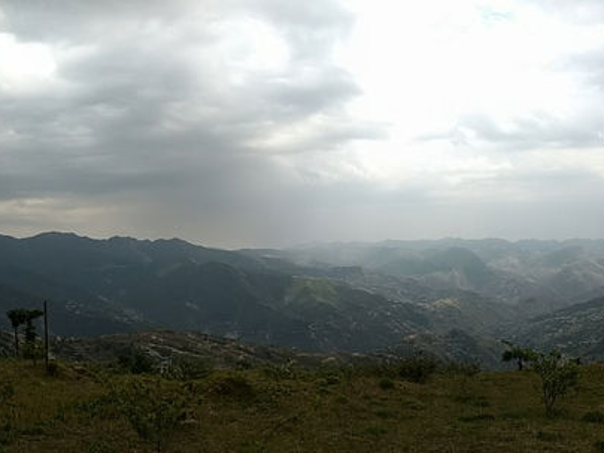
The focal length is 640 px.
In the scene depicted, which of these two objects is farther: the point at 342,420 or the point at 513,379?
the point at 513,379

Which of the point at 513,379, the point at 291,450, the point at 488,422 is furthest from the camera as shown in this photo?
the point at 513,379

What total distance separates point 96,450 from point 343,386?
2365cm

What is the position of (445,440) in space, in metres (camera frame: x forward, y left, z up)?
(31.20, -7.18, -10.60)

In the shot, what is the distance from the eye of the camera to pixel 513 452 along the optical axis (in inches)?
1086

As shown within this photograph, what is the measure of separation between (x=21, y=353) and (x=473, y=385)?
38.4 metres

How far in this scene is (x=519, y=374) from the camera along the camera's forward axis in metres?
57.4

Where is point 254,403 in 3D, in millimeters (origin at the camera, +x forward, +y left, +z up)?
(41170, 2723, -11034)

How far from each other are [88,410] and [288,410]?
10941 millimetres

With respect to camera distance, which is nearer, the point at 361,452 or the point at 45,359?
the point at 361,452

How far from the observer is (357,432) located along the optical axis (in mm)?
33467

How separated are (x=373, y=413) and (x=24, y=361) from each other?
27.6 meters

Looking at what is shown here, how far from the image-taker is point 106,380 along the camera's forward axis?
4677cm

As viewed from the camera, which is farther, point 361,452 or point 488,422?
point 488,422

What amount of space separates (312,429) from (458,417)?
388 inches

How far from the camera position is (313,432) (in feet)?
109

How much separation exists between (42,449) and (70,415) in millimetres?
6330

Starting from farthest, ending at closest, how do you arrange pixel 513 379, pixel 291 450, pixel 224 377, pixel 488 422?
pixel 513 379
pixel 224 377
pixel 488 422
pixel 291 450

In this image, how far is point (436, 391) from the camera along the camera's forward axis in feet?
163

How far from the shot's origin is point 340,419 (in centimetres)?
3695

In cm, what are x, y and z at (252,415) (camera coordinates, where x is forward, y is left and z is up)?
(3818, 261, -1092)

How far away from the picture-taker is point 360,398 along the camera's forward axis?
43791mm

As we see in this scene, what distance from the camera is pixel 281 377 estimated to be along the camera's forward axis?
5123cm
